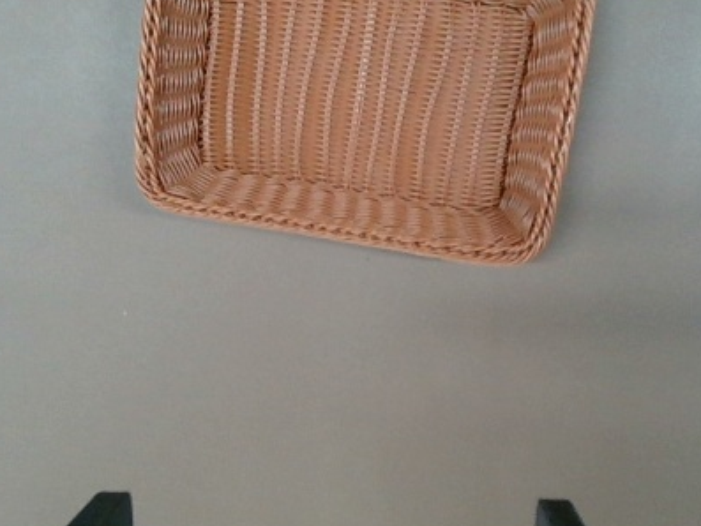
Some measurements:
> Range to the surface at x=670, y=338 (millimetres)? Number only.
625
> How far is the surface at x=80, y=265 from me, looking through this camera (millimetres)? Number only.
653
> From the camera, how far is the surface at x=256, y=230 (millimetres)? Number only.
633
